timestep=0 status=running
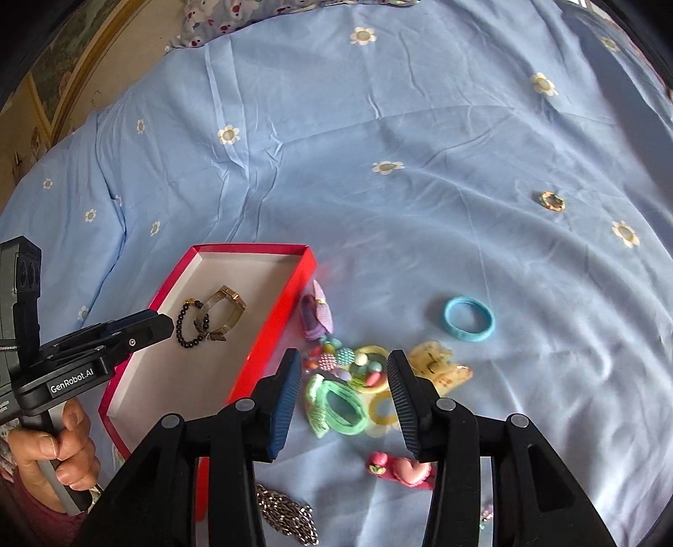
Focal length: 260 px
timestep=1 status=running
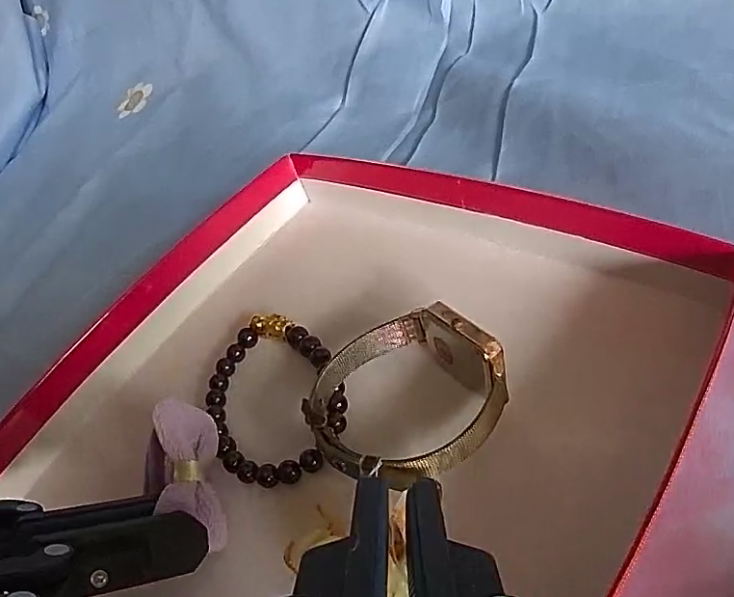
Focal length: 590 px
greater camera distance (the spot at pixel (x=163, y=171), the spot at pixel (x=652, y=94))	The spot at pixel (x=163, y=171)
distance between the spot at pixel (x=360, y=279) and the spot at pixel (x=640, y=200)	0.120 m
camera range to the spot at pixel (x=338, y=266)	0.251 m
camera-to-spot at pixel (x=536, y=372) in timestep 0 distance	0.132 m
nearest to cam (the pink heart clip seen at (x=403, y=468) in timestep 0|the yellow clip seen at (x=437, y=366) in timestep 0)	The pink heart clip
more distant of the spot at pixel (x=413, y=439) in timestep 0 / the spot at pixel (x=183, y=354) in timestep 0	The spot at pixel (x=183, y=354) in timestep 0
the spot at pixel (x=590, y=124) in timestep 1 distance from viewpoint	0.256 m
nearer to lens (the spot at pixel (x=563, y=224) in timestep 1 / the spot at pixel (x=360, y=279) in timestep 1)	The spot at pixel (x=563, y=224) in timestep 1
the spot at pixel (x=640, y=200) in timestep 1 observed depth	0.223 m
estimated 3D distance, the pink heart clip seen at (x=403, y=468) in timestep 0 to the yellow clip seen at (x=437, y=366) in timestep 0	0.066 m
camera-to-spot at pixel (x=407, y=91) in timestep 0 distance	0.325 m
